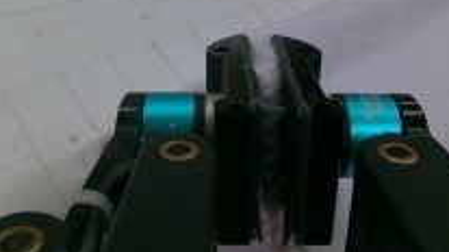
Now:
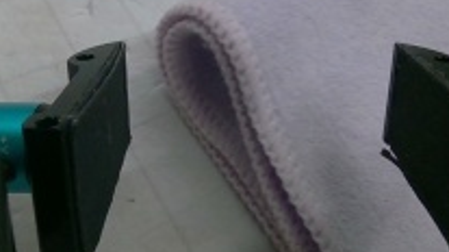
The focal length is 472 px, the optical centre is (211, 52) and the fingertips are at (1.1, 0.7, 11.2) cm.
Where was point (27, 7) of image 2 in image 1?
[26, 173]
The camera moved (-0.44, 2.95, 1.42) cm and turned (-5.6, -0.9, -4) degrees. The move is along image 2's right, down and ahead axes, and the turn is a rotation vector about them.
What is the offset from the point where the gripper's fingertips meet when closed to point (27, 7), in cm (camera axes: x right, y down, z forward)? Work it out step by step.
Match in image 1: (26, 173)
Lens distortion: small
Without the rotation = (26, 173) rotated by (5.6, 0.9, 4) degrees = (32, 112)
Disparity in y = 112 - 7 = 105 px
Pixels from centre = 112 - 52 = 60 px
Depth = (focal length × move down - pixels from centre × move ahead) / disparity = (472 × 2.95 - 60 × 1.42) / 105 = (1392.4 - 85.2) / 105 = 1307.2 / 105 = 12.4 cm
Right of the camera = (x - centre x) × depth / focal length = (27 - 211) × 12.4 / 472 = -4.8 cm
Down from the camera = (y - centre y) × depth / focal length = (7 - 52) × 12.4 / 472 = -1.2 cm
From the fingertips = (right, down, depth) - fingertips = (-4.8, -1.2, 12.4) - (1.1, 0.7, 11.2) = (-5.9, -1.9, 1.2) cm
Would the fingertips close on that exact spot? no
